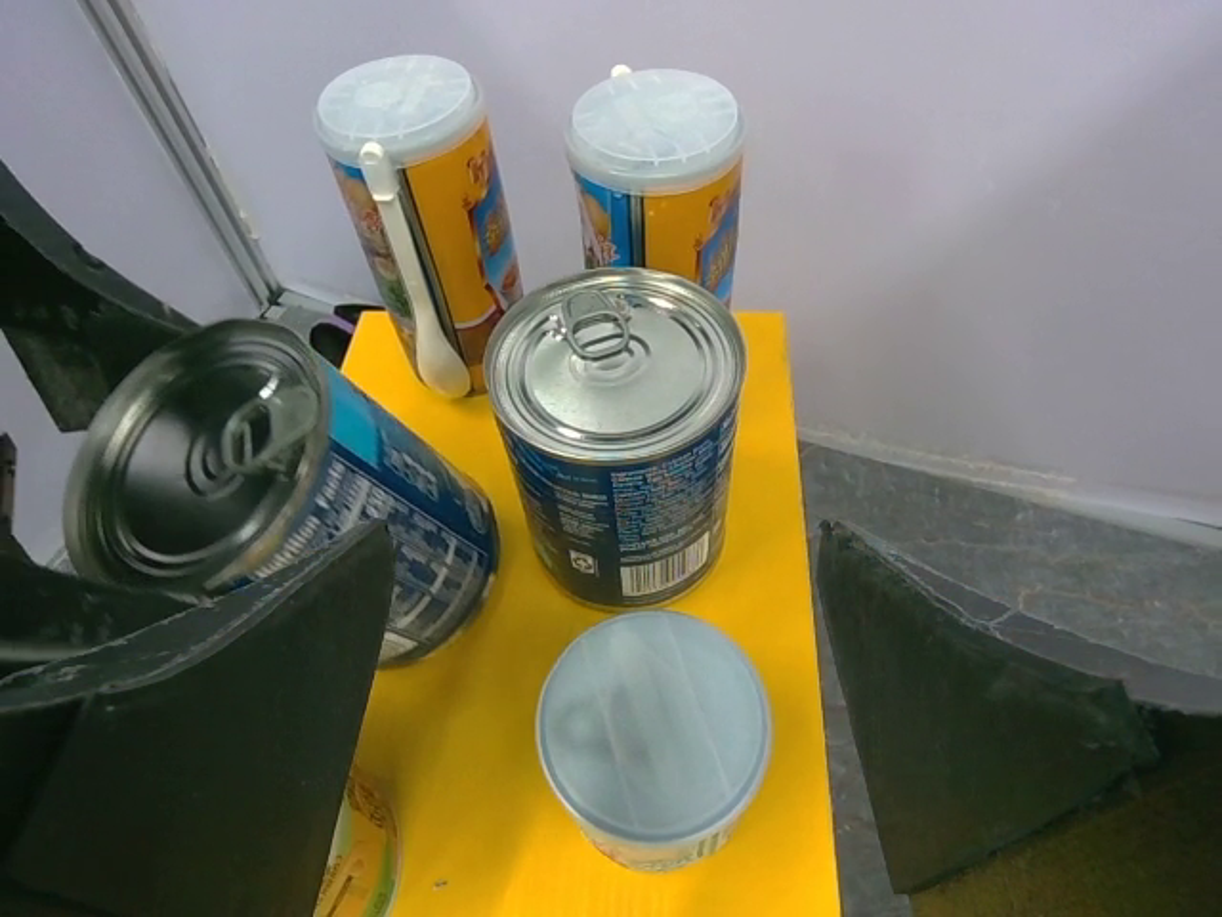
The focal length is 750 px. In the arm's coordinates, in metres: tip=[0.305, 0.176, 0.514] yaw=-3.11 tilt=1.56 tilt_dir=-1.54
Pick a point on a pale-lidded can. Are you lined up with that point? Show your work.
Pale-lidded can: at (617, 363)
Going straight down, the gripper lands at: (624, 704)
Error right in the picture ≈ 0.001 m
Error up in the picture ≈ 0.100 m
Picture right, in the arm's axes = (cos(yaw), sin(yaw)) = (cos(-3.11), sin(-3.11)) = (-1.000, -0.032)
Picture up, in the arm's axes = (-sin(yaw), cos(yaw)) = (0.032, -1.000)
Move = error right · picture right + error up · picture up = 0.001 · (-1.000, -0.032) + 0.100 · (0.032, -1.000) = (0.002, -0.100) m
Target = tip + move = (0.305, 0.176) + (0.002, -0.100) = (0.307, 0.076) m
Length of the move = √(0.002² + (-0.100)²) = 0.100 m
Lined up (within 0.02 m)? 0.100 ≥ 0.02, so no
